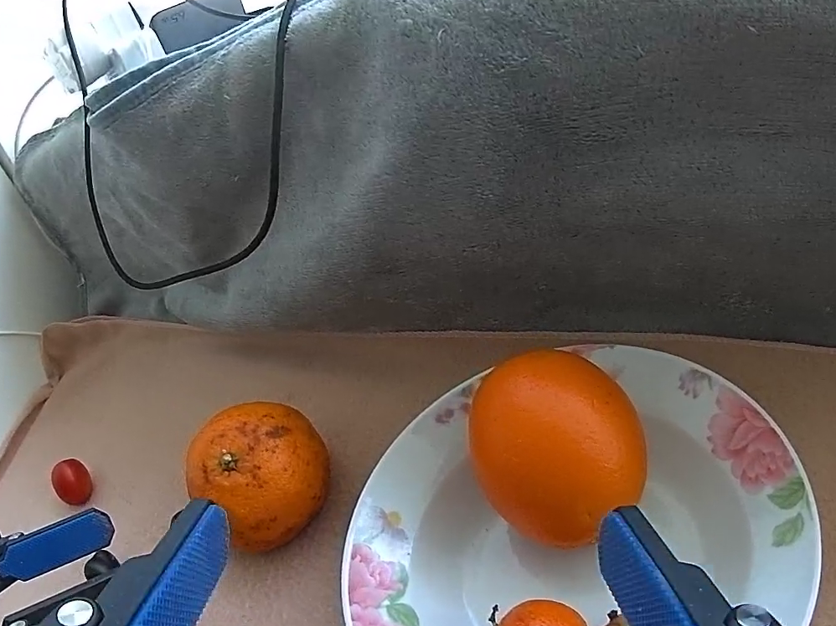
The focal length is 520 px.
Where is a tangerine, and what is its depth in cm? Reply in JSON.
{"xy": [557, 446], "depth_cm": 15.9}
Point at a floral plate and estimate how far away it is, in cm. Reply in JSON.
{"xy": [427, 563], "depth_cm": 19.5}
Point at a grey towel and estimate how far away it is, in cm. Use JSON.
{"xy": [627, 129], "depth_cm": 15.0}
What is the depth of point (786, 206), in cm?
14.5
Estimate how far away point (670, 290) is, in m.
0.200
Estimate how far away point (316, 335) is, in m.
0.320
